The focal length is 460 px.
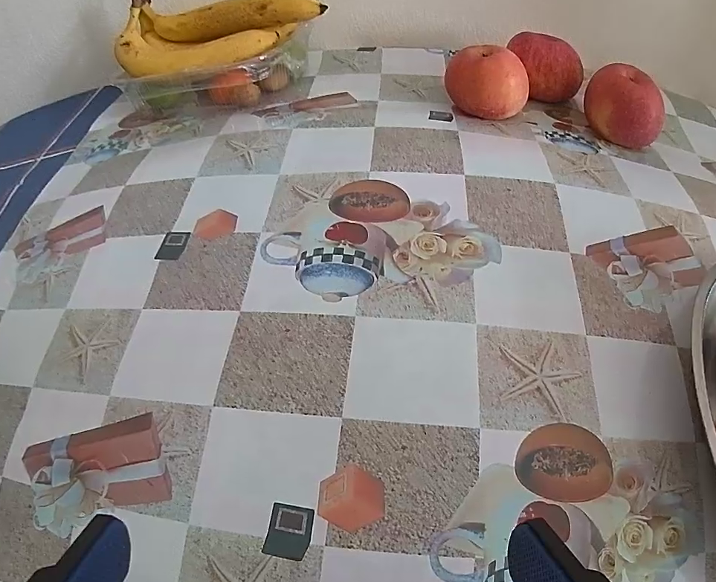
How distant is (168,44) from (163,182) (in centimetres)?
18.9

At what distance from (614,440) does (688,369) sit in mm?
79

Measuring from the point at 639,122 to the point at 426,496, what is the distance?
0.349 meters

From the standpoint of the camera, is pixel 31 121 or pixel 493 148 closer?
pixel 493 148

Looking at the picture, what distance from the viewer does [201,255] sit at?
28.4cm

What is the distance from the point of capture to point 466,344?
236 millimetres

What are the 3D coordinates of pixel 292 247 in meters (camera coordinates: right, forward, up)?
(-0.040, 0.283, 0.027)

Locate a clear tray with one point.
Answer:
[285, 62]

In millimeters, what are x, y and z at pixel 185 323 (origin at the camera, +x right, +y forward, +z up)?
(-100, 253, -17)

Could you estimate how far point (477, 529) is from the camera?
0.573 feet

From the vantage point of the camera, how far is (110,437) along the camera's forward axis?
20.9 centimetres

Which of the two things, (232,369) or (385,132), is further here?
(385,132)

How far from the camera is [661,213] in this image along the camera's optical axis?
11.38 inches

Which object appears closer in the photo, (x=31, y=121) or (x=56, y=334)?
(x=56, y=334)

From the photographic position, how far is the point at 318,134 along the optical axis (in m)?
0.358

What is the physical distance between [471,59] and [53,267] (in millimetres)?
366

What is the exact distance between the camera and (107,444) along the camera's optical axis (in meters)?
0.206

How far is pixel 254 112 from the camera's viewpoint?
1.290 ft
